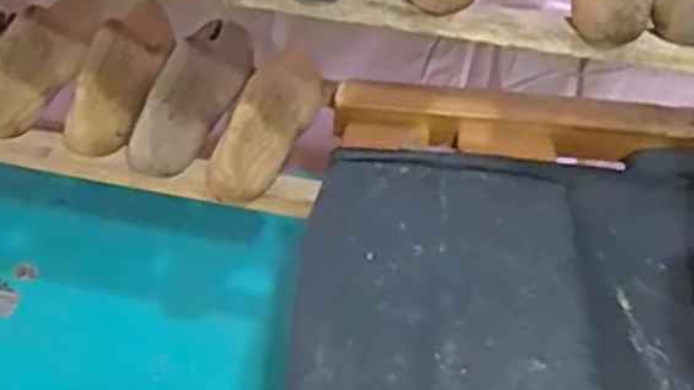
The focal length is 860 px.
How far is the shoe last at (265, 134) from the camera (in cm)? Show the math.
Edge pixels: (309, 57), (216, 200)
Actual size ≈ 15.8 cm
Apparent size = √((309 - 216)² + (200 - 57)²) = 171 px
Depth = focal length · actual size / apparent size = 860 · 15.8 / 171 = 79.5 cm
